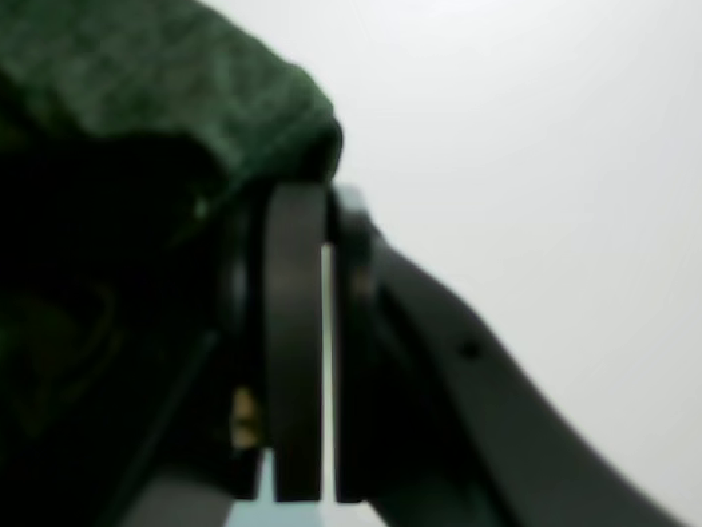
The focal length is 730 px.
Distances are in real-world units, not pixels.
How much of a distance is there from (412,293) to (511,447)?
29mm

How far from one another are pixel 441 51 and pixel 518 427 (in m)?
0.100

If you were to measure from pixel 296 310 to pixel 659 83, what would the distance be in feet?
0.406

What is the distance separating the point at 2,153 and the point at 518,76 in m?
0.105

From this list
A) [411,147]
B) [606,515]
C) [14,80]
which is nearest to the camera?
[606,515]

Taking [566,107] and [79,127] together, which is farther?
[566,107]

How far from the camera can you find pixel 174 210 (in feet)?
0.353

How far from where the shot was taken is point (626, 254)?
0.174m

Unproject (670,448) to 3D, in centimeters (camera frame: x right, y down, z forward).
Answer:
(7.9, 4.6, 18.5)

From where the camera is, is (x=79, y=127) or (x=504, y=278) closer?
(x=79, y=127)

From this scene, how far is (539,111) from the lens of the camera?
0.162 metres

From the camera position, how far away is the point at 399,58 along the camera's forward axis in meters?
0.148

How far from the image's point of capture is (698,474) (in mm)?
190

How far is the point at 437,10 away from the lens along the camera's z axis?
0.494ft

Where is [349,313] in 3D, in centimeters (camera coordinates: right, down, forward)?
(0.0, 0.6, 9.1)

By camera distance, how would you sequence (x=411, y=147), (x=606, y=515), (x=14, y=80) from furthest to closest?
(x=411, y=147), (x=14, y=80), (x=606, y=515)

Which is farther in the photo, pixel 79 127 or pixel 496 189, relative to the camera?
pixel 496 189

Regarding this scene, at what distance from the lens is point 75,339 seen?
111 millimetres

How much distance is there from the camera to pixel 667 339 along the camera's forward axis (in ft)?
0.593

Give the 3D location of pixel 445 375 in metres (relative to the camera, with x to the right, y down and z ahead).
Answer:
(0.010, 0.012, 0.078)

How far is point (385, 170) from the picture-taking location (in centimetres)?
14.8

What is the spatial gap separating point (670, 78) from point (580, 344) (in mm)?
66
